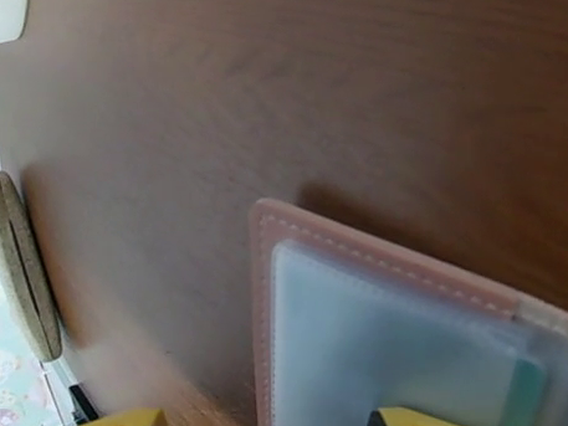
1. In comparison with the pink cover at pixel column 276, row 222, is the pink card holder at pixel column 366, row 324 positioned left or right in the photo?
Right
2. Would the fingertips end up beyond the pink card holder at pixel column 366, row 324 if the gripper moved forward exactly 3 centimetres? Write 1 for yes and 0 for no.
1
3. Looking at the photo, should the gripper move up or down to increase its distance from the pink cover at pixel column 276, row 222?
Down
